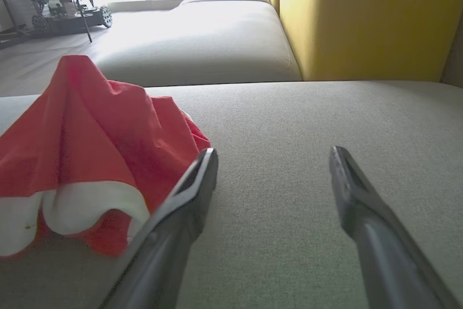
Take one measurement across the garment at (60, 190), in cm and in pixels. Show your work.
True size ≈ 14.6 cm
Edges: (7, 256), (144, 89)
Size in the image = √((144 - 7)² + (256 - 89)²) = 216 px
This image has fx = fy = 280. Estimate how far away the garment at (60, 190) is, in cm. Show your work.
Distance = focal length · true size / size in the image = 280 · 14.6 / 216 = 18.9 cm
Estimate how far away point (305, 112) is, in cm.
38.2
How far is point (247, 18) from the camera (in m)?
1.075
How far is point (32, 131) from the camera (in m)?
0.192
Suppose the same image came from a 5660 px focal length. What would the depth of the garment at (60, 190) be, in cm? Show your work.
Distance = focal length · true size / size in the image = 5660 · 14.6 / 216 = 382.6 cm
